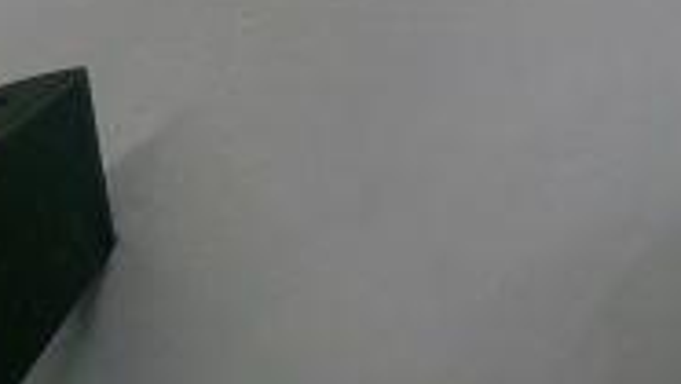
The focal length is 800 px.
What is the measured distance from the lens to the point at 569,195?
99 millimetres

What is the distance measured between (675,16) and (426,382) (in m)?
0.061

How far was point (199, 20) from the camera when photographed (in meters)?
0.111

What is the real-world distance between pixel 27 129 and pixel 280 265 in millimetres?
34

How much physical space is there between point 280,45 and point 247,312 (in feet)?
0.119

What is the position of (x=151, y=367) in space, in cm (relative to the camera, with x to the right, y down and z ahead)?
(-2.1, 2.0, 9.6)

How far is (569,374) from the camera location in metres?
0.092

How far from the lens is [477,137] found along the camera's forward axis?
0.336 feet

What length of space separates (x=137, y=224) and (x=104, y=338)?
1.4 centimetres

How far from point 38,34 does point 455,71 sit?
0.057m

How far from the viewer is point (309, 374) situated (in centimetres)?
9.4

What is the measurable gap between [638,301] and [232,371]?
4.9 centimetres

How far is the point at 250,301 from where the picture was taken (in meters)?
0.098

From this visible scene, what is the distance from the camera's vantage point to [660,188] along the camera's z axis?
9.8 centimetres

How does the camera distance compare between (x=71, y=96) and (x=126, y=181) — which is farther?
(x=126, y=181)

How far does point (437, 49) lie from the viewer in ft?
0.352

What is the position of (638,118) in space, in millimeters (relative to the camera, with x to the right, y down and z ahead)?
(40, -10, 102)

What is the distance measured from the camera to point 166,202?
4.05 inches

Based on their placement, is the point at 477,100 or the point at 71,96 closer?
the point at 71,96

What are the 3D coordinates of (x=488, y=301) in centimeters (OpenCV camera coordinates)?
(1.8, 1.3, 9.5)
